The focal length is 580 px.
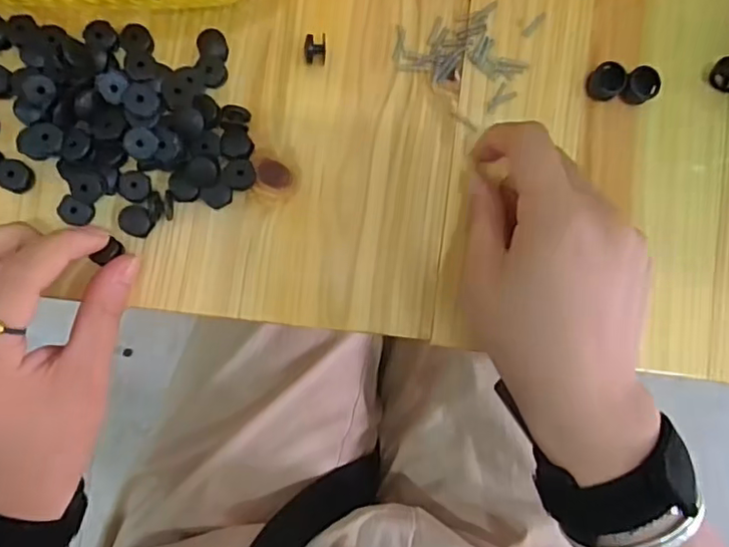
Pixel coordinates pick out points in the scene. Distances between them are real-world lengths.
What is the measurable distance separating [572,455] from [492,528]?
0.640 ft

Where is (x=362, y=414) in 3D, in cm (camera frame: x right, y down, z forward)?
(-0.2, 10.4, 42.7)

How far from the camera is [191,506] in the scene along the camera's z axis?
36.3cm

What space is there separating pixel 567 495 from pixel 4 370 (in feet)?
0.741

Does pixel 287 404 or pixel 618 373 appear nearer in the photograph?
pixel 618 373

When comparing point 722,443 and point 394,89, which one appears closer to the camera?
point 394,89

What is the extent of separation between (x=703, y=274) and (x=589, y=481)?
0.439ft

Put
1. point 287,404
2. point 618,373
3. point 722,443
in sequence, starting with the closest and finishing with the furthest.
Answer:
point 618,373 < point 287,404 < point 722,443

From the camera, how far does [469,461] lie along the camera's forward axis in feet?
1.340

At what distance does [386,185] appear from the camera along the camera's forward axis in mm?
276

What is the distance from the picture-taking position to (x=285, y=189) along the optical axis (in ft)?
0.881

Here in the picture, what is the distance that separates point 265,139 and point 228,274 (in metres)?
0.065

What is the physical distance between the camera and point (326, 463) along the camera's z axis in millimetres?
397

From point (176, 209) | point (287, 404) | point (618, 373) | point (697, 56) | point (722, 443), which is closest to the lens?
point (618, 373)

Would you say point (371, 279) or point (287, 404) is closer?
point (371, 279)

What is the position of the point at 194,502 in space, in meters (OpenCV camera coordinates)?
(-0.107, 0.144, 0.363)

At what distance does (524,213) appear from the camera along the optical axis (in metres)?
0.228

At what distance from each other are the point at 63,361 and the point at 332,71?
17.5 cm

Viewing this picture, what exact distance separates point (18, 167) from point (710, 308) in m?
0.333

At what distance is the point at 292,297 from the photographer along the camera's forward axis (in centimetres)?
26.6

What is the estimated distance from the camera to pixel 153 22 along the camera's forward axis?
26.4cm

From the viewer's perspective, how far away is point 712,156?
0.972 ft

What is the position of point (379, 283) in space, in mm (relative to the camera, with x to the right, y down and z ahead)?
(7, 5, 273)
